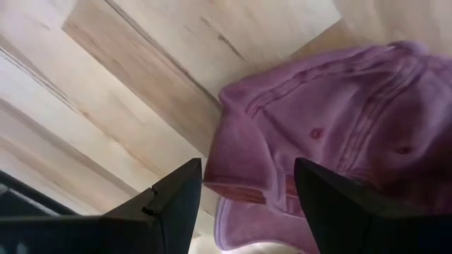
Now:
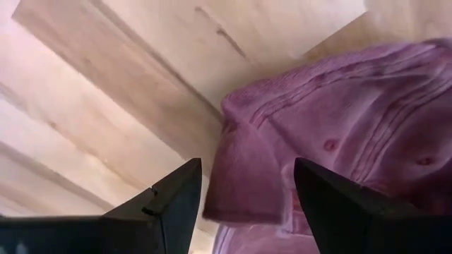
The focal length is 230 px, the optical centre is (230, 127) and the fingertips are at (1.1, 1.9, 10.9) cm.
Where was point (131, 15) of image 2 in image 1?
[149, 24]
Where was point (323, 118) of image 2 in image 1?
[309, 110]
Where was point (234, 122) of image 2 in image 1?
[231, 111]
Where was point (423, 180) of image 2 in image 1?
[405, 168]
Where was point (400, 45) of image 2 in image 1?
[364, 47]
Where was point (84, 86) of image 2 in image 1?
[112, 82]
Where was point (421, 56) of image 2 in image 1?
[383, 55]
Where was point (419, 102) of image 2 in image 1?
[390, 96]
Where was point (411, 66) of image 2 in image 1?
[375, 64]
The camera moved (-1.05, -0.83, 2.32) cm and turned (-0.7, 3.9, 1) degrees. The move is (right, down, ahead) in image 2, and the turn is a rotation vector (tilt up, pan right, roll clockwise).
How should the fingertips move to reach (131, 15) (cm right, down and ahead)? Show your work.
Same point in image 1: (149, 24)
Lens distortion: small
With the camera's turn undone = (149, 24) rotated by (0.7, -3.9, -1) degrees = (129, 19)
Shift in y = 19 − 15 = 4 px, too small to triangulate
Depth ≈ 10.3 cm
Right of the camera = (x − centre x) × depth ÷ focal length = (131 − 230) × 10.3 ÷ 230 = -4.4 cm
Down from the camera = (y − centre y) × depth ÷ focal length = (15 − 127) × 10.3 ÷ 230 = -5.0 cm
Offset = (right, down, depth) − fingertips = (-4.4, -5.0, 10.3) − (1.1, 1.9, 10.9) = (-5.5, -6.9, -0.6) cm
If I closed now, would that point be between the fingertips? no
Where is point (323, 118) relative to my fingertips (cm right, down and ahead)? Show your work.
Same point in image 1: (309, 110)
Lens distortion: small
With the camera's turn undone = (309, 110) rotated by (0.7, -3.9, -1) degrees = (292, 106)
Shift in x = 292 − 323 = -31 px
Pixels from centre = 292 − 230 = 62 px
Depth = (focal length × move right − pixels from centre × move ahead) ÷ shift = (230 × (-1.05) − 62 × 2.32) ÷ (-31) = (-241.5 − 143.84) ÷ (-31) = -385.34 ÷ (-31) = 12.4 cm
Right of the camera = (x − centre x) × depth ÷ focal length = (323 − 230) × 12.4 ÷ 230 = 5.0 cm
Down from the camera = (y − centre y) × depth ÷ focal length = (118 − 127) × 12.4 ÷ 230 = -0.5 cm
Offset = (right, down, depth) − fingertips = (5.0, -0.5, 12.4) − (1.1, 1.9, 10.9) = (3.9, -2.4, 1.5) cm
If I closed now, would that point be between the fingertips? no
